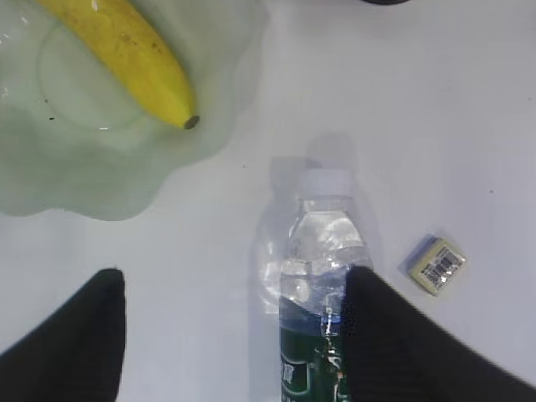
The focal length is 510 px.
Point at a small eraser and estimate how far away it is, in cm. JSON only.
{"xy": [433, 270], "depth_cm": 32.5}
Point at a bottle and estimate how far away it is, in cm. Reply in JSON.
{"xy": [324, 244], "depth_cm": 29.7}
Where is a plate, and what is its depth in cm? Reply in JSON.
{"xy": [12, 99], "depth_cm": 35.8}
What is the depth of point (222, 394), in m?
0.337
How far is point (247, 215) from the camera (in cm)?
34.7
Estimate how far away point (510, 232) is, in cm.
33.6
